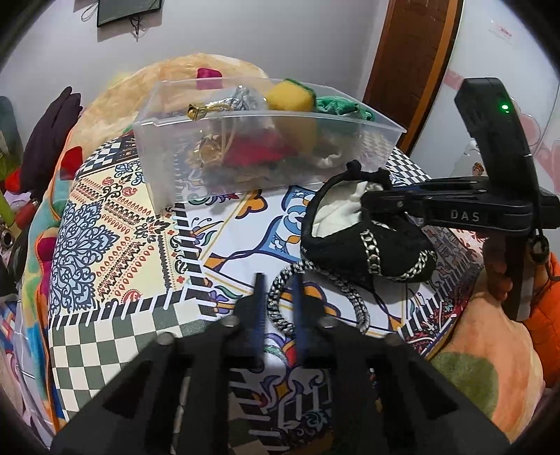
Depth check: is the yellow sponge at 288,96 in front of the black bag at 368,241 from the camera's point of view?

No

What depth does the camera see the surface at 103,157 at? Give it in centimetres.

19.4 centimetres

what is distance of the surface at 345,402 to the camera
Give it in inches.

1.6 inches

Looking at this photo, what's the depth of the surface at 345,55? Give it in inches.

56.9 inches

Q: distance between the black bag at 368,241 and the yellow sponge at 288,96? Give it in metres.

0.117 metres

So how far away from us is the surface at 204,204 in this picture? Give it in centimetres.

16.7 centimetres

